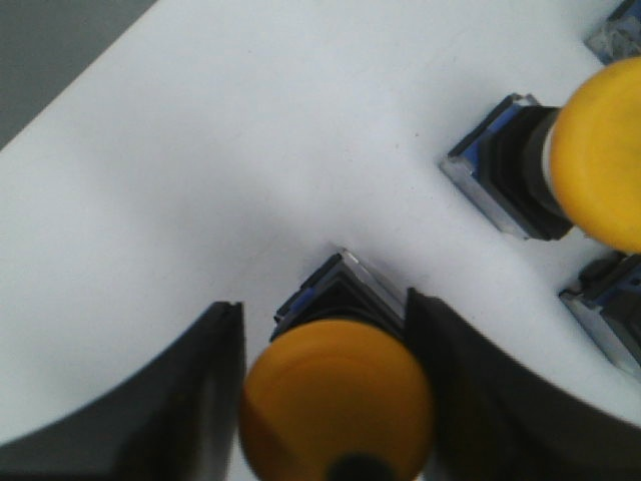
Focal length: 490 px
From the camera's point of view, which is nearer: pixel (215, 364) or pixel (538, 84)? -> pixel (215, 364)
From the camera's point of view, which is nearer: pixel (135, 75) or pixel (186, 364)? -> pixel (186, 364)
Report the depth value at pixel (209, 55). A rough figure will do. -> about 0.16 m
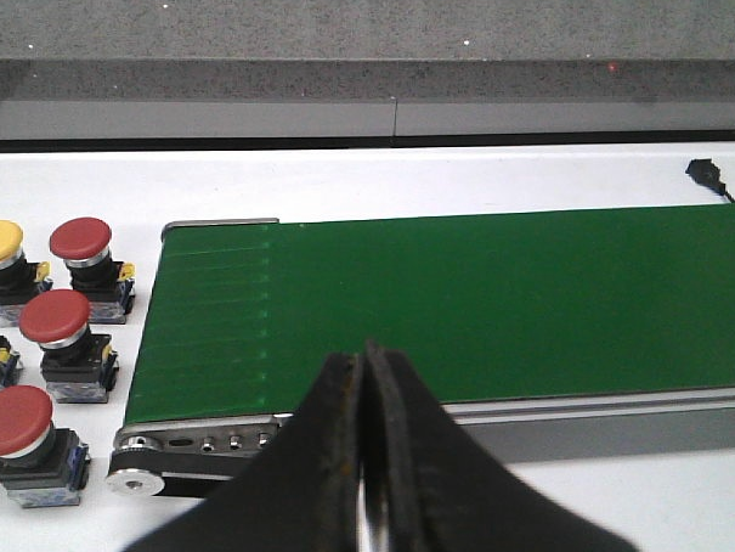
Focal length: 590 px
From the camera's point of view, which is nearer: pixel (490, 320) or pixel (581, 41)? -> pixel (490, 320)
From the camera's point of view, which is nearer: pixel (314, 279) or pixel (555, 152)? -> pixel (314, 279)
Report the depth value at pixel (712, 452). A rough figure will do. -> about 0.38 m
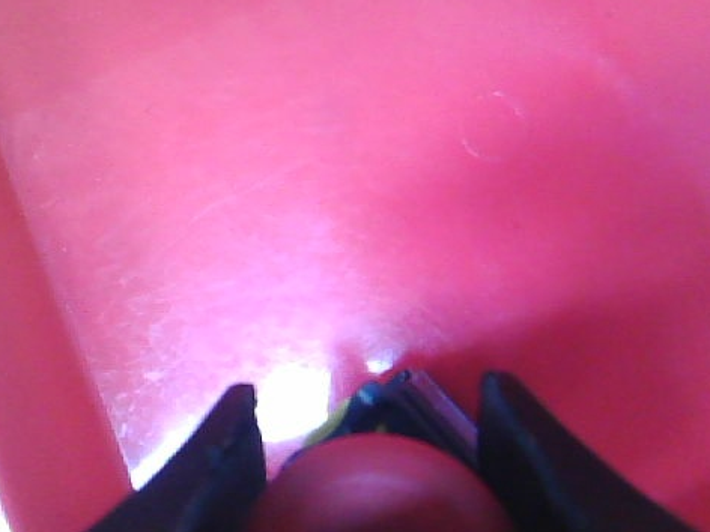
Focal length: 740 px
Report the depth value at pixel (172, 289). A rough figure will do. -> about 0.18 m
